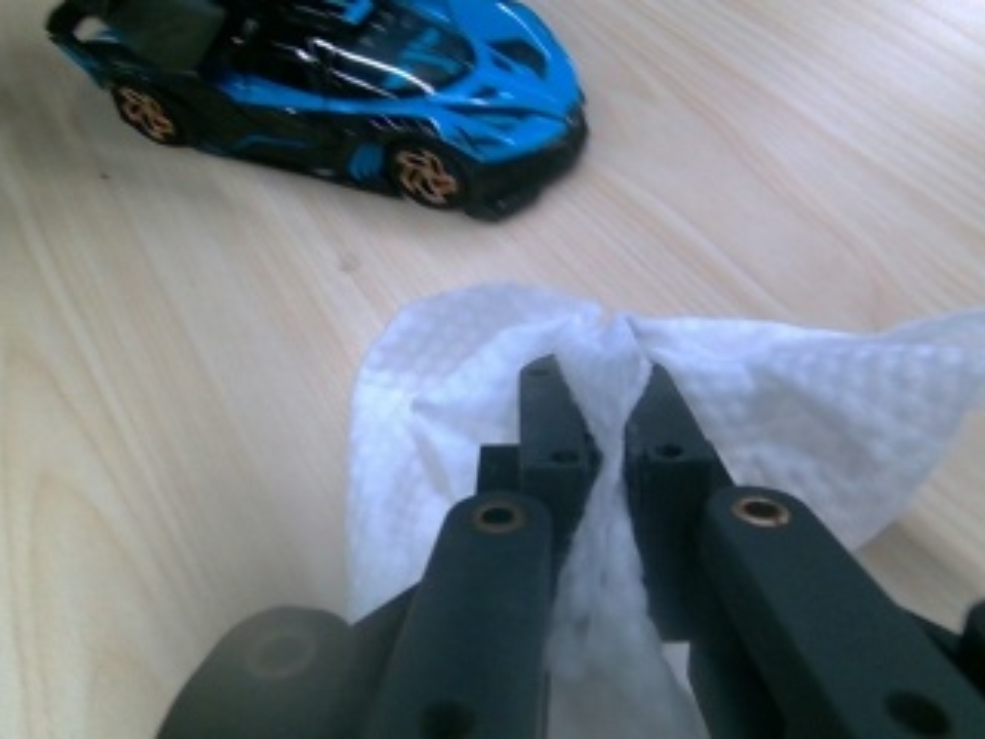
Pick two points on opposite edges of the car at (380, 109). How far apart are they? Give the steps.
Physical size ≈ 13.6 cm
Edge pixels: (118, 109), (583, 109)
Size in pixels = 583 - 118 = 465 px
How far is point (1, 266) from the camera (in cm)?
17.8
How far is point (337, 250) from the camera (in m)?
0.177
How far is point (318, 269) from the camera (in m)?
0.173
